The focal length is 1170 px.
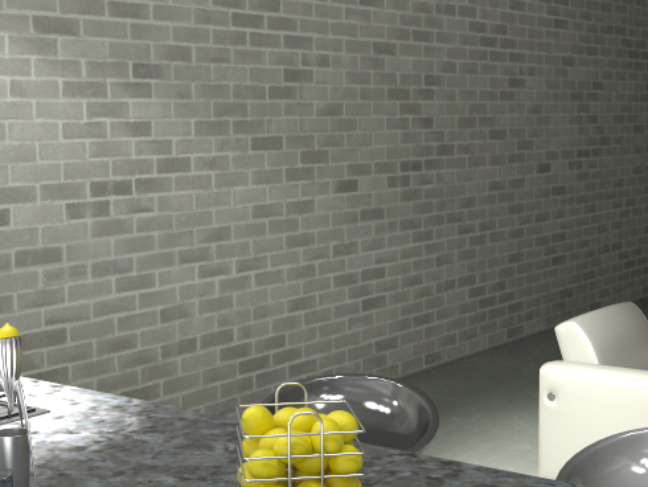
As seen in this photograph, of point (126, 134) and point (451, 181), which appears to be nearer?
point (126, 134)

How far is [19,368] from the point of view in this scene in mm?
1918

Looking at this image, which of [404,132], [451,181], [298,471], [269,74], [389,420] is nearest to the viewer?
[298,471]

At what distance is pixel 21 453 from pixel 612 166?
26.8ft

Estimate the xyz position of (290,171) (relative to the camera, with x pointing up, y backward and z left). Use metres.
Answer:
(0.38, -6.21, 0.18)

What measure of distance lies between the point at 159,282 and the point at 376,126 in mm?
1915

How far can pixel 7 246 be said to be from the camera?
4.78m

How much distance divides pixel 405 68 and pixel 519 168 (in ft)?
5.20

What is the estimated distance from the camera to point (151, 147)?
5393mm

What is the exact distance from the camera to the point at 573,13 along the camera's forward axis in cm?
877

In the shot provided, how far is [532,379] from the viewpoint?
7.11 m

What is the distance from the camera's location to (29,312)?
4892 mm

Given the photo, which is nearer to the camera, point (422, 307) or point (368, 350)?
point (368, 350)

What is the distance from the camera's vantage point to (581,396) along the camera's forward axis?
16.0ft

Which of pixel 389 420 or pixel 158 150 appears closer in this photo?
pixel 389 420

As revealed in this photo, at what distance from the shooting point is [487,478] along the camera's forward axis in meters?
2.00

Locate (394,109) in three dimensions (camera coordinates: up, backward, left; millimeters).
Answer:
(796, -6958, -420)

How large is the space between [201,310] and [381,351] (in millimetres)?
1609

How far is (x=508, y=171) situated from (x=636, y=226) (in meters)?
2.34

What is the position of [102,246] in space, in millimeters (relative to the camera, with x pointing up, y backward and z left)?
(-15, -5189, 979)

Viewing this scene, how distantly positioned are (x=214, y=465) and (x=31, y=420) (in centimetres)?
53

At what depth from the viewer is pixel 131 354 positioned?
537cm

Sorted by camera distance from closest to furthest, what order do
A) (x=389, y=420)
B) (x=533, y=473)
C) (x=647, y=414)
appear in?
(x=389, y=420)
(x=647, y=414)
(x=533, y=473)
